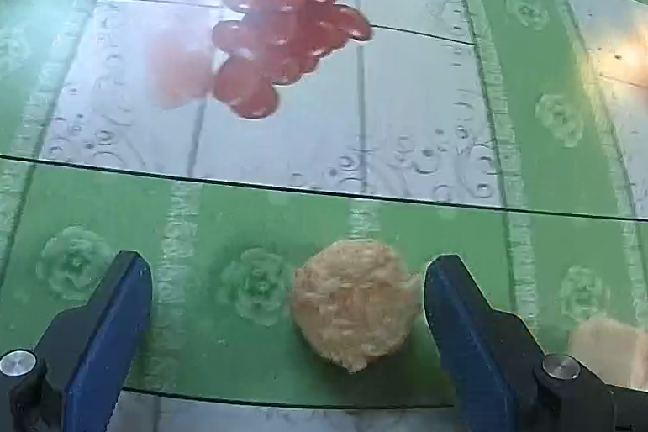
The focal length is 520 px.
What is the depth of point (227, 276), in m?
0.130
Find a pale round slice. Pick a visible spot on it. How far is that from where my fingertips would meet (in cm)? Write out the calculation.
Where the fingertips would meet: pixel (285, 275), depth ≈ 13.1 cm
Pale round slice: pixel (355, 294), depth ≈ 11.9 cm
Forward = object depth − fingertip depth = 11.9 − 13.1 = -1.2 cm
Right of the fingertips ≈ 1.7 cm
Down from the fingertips ≈ 0.2 cm
Straight-line distance = √(forward² + right² + down²) = √((-1.2)² + 1.7² + 0.2²) = 2.1 cm
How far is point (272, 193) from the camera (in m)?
0.144
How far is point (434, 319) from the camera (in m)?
0.109
